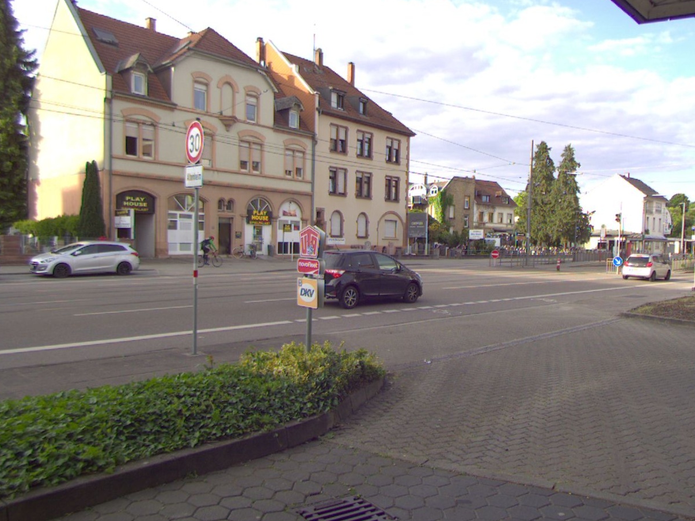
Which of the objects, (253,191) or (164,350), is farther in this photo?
(253,191)

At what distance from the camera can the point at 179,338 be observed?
10079mm

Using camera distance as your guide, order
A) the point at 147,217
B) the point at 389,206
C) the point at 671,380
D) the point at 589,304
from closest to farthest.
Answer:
1. the point at 671,380
2. the point at 589,304
3. the point at 147,217
4. the point at 389,206

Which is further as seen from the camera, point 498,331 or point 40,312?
point 40,312

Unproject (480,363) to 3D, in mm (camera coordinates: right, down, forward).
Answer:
(1898, 1406, 7945)

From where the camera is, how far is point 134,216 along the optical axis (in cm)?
3777

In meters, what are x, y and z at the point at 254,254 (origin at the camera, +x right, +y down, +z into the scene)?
(-6.37, -0.36, 39.65)

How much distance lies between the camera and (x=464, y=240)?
6222 cm

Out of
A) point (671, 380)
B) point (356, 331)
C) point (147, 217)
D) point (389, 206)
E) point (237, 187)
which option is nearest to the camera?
point (671, 380)

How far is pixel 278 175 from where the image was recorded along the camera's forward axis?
42.6 metres

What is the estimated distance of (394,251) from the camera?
4810cm

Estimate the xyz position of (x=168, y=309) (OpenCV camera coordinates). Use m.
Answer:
(-4.05, 1.08, 13.19)

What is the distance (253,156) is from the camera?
4125 cm

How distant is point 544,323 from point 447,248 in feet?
147

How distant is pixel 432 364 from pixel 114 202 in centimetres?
3075

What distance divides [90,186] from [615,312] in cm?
2885

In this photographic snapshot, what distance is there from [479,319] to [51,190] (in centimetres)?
3480

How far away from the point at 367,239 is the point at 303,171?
809cm

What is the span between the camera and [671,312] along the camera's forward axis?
12069 mm

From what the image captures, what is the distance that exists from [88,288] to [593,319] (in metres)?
14.0

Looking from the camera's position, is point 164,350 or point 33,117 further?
point 33,117

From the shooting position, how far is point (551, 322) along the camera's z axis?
40.2 feet

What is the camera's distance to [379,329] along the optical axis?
11.4 metres
